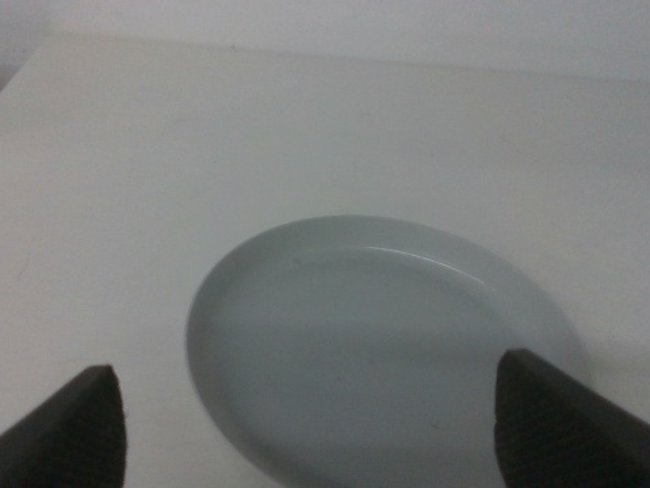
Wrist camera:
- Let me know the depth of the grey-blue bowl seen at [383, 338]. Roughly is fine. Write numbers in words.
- Twelve inches
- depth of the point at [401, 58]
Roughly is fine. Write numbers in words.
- Twenty-four inches
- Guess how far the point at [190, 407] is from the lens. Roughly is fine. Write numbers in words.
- Ten inches
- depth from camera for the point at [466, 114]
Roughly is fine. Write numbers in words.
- Twenty-one inches
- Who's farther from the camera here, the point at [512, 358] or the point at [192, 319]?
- The point at [192, 319]
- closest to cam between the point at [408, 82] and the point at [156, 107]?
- The point at [156, 107]
